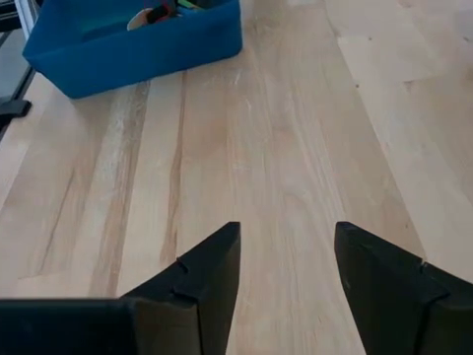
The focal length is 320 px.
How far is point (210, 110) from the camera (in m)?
0.346
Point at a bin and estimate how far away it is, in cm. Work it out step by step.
Position in the image: (137, 44)
Edge pixels: (24, 49), (240, 49)
Size in the image = 240 - 24 = 216 px
Physical size ≈ 24.2 cm
Distance from the camera = focal length · physical size / size in the image = 320 · 24.2 / 216 = 35.9 cm
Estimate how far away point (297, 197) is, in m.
0.267
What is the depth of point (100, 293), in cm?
24.7
